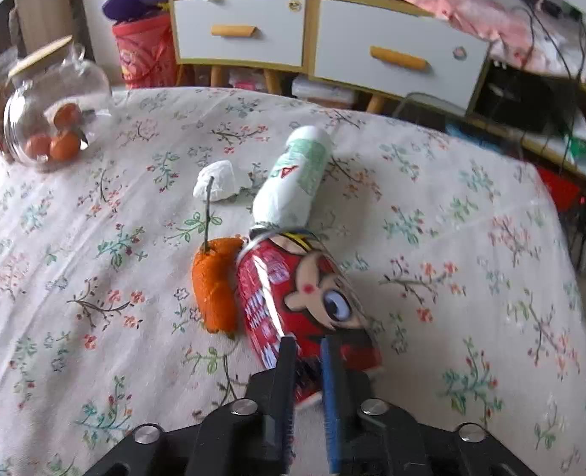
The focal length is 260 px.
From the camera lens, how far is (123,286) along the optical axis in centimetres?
18.9

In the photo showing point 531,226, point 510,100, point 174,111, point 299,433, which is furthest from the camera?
point 510,100

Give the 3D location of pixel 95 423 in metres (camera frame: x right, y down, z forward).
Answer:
(-0.131, 0.115, 0.122)

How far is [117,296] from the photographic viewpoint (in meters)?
0.183

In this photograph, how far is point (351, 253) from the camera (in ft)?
0.650

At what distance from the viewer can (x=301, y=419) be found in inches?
5.40

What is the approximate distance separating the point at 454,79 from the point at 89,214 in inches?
27.87

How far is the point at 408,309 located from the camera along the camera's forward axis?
18.2 cm

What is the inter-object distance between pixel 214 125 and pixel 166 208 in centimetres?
10.3

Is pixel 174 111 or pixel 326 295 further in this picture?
pixel 174 111

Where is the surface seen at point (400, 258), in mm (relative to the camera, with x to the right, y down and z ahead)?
(79, 14, 200)

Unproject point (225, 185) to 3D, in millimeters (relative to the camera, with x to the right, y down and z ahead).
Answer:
(-52, -40, 211)

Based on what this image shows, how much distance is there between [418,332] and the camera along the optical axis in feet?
0.563

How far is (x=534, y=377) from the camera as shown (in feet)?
0.460

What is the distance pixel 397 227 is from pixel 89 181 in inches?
12.04

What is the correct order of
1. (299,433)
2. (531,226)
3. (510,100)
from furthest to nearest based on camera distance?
(510,100)
(531,226)
(299,433)

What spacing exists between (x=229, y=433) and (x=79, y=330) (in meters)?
0.178

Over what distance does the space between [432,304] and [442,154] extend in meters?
0.150

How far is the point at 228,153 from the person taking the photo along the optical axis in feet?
0.847

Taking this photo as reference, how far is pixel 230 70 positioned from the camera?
2.296 ft

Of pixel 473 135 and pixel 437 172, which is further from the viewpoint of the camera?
pixel 473 135

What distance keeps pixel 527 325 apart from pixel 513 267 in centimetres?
5.2
